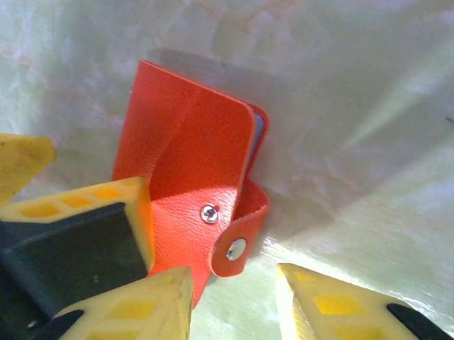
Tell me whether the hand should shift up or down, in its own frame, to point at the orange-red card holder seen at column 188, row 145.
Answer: up
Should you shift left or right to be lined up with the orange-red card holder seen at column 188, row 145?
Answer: left
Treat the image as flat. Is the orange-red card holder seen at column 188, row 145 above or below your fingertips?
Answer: above
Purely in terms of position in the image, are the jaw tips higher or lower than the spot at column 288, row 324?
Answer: higher
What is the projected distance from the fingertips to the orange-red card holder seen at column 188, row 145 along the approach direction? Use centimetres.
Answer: 4.2cm
